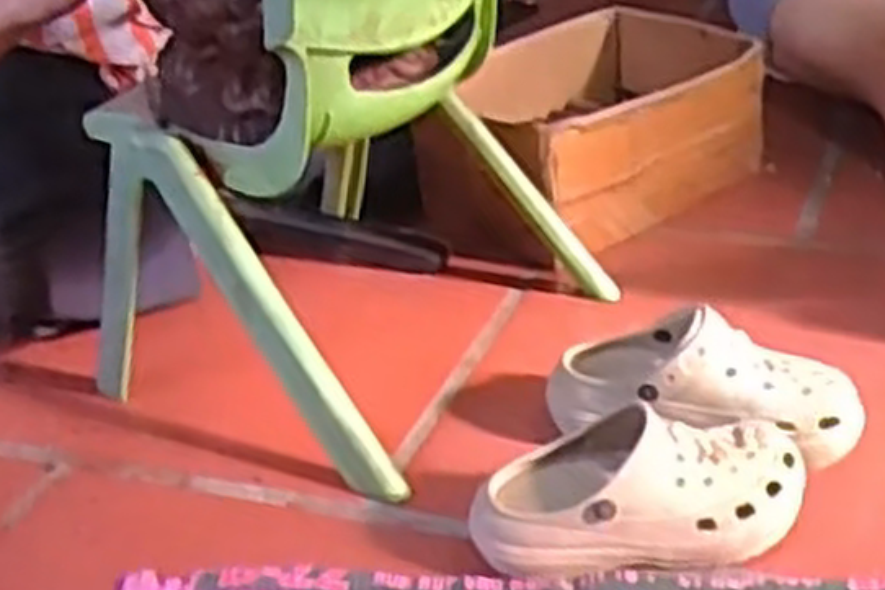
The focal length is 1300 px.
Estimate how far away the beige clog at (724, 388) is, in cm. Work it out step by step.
Opposite edges: (552, 370), (865, 412)
True size ~ 24.6 cm
Size in the image = sqrt((865 - 552)**2 + (412 - 370)**2) = 316 px
Distance from the camera = focal length * true size / size in the image = 1300 * 24.6 / 316 = 101.2 cm
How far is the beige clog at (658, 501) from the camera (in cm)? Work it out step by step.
Opposite edges: (470, 504), (807, 480)
True size ~ 23.9 cm
Size in the image = sqrt((807 - 470)**2 + (504 - 480)**2) = 338 px
Distance from the camera = focal length * true size / size in the image = 1300 * 23.9 / 338 = 91.9 cm
